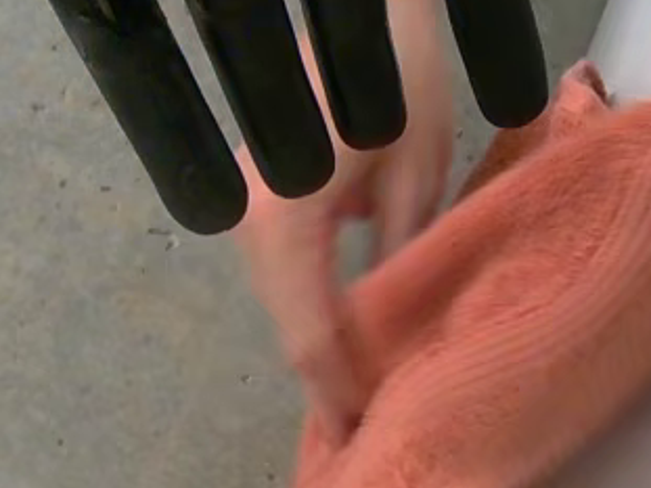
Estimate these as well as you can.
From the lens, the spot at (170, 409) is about 41.4 centimetres away.
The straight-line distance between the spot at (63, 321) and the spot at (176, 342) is 5.4 centimetres.
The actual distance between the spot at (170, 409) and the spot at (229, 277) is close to 7.1 centimetres.
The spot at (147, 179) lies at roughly 44.0 centimetres from the camera.
